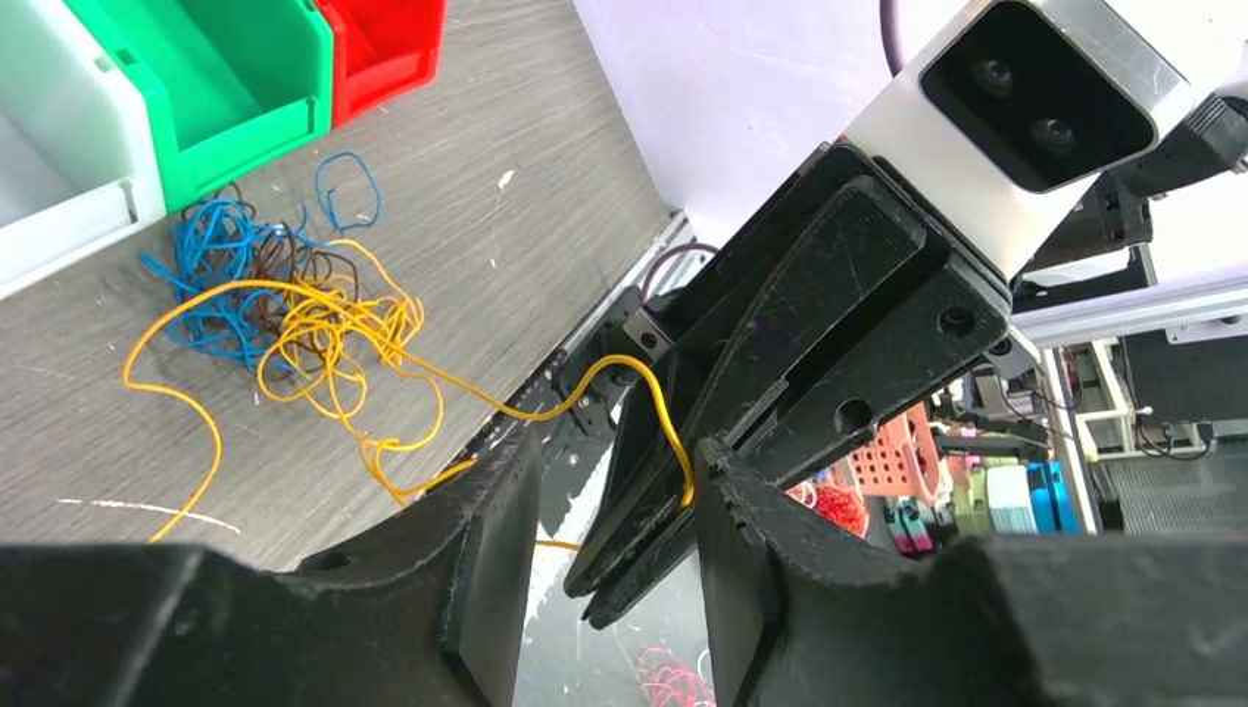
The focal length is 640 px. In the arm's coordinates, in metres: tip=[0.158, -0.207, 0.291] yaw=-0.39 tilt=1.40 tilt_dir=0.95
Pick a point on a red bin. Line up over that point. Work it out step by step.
Red bin: pixel (387, 30)
Spot straight below the gripper: (138, 530)
Gap right in the image: about 0.050 m
Gap up in the image: about 0.358 m
Image right, in the arm's axes = (cos(yaw), sin(yaw)) = (cos(-0.39), sin(-0.39)) = (0.925, -0.380)
Image up, in the arm's axes = (-sin(yaw), cos(yaw)) = (0.380, 0.925)
Move = gap right * image right + gap up * image up = 0.050 * (0.925, -0.380) + 0.358 * (0.380, 0.925) = (0.182, 0.312) m
Target = tip + move = (0.158, -0.207) + (0.182, 0.312) = (0.340, 0.105) m
Distance to move = sqrt(0.182^2 + 0.312^2) = 0.361 m
Already lined up (within 0.02 m)? 0.361 >= 0.02, so no
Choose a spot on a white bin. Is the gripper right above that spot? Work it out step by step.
White bin: pixel (80, 177)
Spot straight below the gripper: (138, 530)
Gap right in the image: about -0.071 m
Gap up in the image: about 0.151 m
Image right, in the arm's axes = (cos(yaw), sin(yaw)) = (cos(-0.39), sin(-0.39)) = (0.925, -0.380)
Image up, in the arm's axes = (-sin(yaw), cos(yaw)) = (0.380, 0.925)
Move = gap right * image right + gap up * image up = -0.071 * (0.925, -0.380) + 0.151 * (0.380, 0.925) = (-0.008, 0.167) m
Target = tip + move = (0.158, -0.207) + (-0.008, 0.167) = (0.150, -0.040) m
Distance to move = sqrt((-0.008)^2 + 0.167^2) = 0.167 m
Lined up (within 0.02 m)? 0.167 >= 0.02, so no
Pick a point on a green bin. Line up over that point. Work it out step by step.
Green bin: pixel (222, 59)
Spot straight below the gripper: (138, 530)
Gap right in the image: about -0.032 m (measured parallel to the ground, though from here the point appears right of the landing spot)
Gap up in the image: about 0.269 m
Image right, in the arm's axes = (cos(yaw), sin(yaw)) = (cos(-0.39), sin(-0.39)) = (0.925, -0.380)
Image up, in the arm's axes = (-sin(yaw), cos(yaw)) = (0.380, 0.925)
Move = gap right * image right + gap up * image up = -0.032 * (0.925, -0.380) + 0.269 * (0.380, 0.925) = (0.073, 0.261) m
Target = tip + move = (0.158, -0.207) + (0.073, 0.261) = (0.231, 0.054) m
Distance to move = sqrt(0.073^2 + 0.261^2) = 0.271 m
Already lined up (within 0.02 m)? 0.271 >= 0.02, so no
